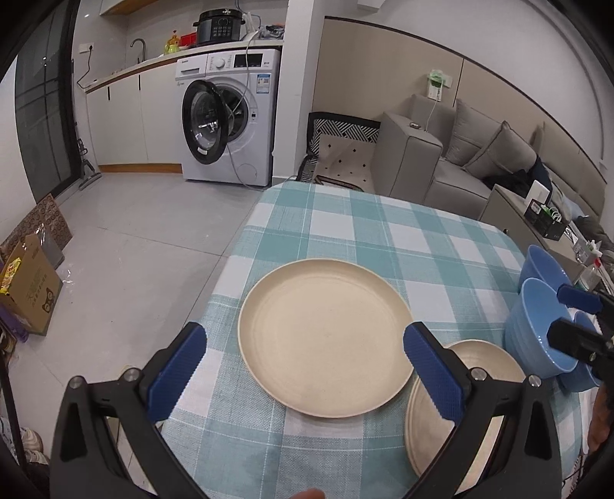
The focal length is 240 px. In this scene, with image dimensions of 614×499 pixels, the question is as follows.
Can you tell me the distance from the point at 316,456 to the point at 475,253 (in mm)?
477

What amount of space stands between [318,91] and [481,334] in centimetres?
175.1

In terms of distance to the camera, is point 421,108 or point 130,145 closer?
point 421,108

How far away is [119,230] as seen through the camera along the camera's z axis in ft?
3.32

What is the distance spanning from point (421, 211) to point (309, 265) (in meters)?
0.35

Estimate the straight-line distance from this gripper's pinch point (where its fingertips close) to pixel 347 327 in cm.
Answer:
15.1

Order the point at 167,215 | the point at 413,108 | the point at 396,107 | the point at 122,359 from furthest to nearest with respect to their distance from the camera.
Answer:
the point at 396,107
the point at 413,108
the point at 167,215
the point at 122,359

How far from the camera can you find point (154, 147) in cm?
136.5

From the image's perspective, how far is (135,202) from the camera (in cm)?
121.8

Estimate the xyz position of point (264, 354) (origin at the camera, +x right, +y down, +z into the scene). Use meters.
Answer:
(-0.043, 0.103, 0.227)

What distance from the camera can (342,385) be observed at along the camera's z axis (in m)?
0.21

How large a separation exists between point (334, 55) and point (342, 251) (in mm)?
1626

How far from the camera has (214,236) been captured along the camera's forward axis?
1.06m

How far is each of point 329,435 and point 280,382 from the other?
0.245 ft

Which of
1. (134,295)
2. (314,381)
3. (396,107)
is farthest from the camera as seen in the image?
(396,107)

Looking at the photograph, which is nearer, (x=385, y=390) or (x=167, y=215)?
(x=385, y=390)

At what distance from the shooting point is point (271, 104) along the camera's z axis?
1.05 meters

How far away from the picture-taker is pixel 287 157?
1.28 m

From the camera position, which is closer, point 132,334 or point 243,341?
point 243,341

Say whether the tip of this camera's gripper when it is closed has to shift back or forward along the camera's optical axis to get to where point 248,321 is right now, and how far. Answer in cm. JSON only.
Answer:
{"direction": "forward", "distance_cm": 10.9}

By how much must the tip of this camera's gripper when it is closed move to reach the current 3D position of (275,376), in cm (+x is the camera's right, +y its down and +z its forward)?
(-3.0, 8.8, 8.3)

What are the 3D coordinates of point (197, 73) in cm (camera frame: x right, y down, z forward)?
(-59.3, -99.2, 90.3)

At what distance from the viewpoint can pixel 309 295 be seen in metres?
0.29

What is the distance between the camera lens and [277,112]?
1097mm

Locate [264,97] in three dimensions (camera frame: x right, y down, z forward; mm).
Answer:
(-211, -816, 1013)

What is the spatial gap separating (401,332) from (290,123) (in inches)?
47.69

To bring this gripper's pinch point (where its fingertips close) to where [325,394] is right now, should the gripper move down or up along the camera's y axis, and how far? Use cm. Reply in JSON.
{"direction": "down", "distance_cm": 10.4}
